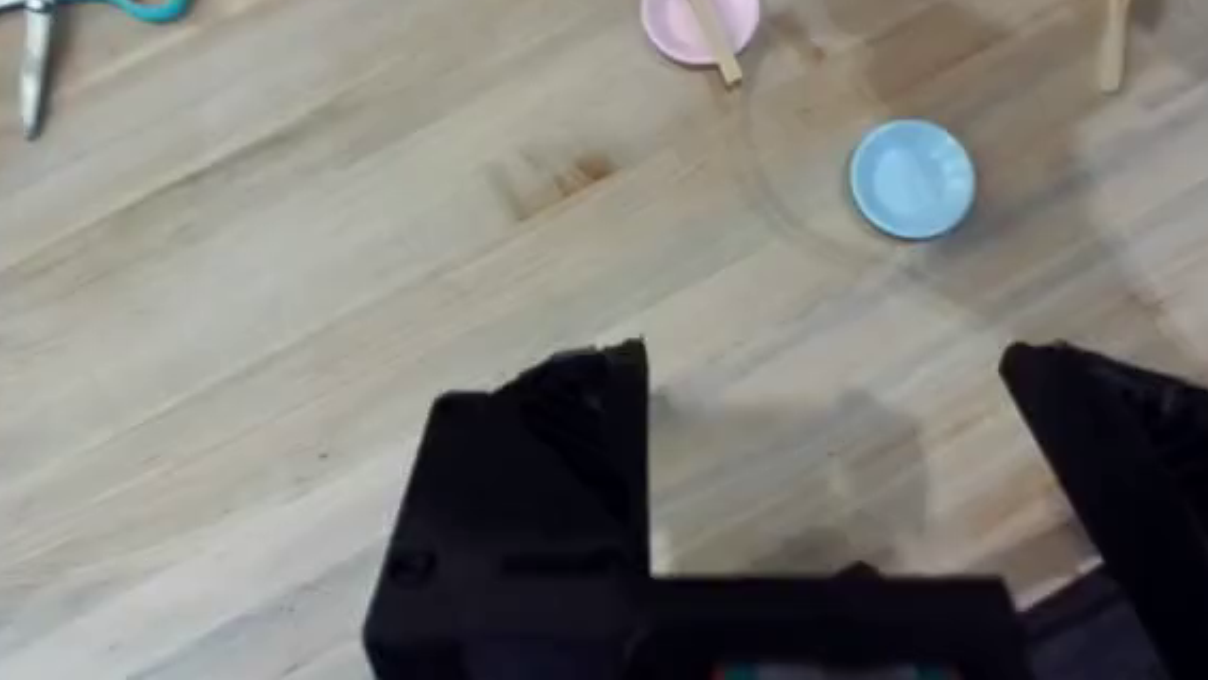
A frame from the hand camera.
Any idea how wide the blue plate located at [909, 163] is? I'd put it at 79 millimetres.
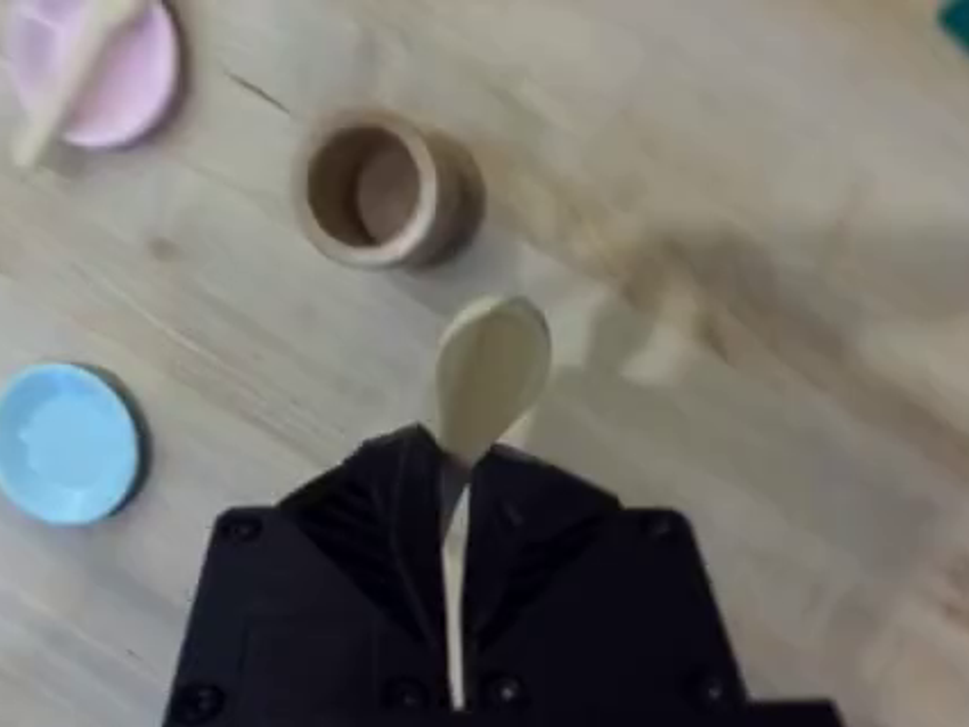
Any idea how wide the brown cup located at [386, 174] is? I'd put it at 55 millimetres.
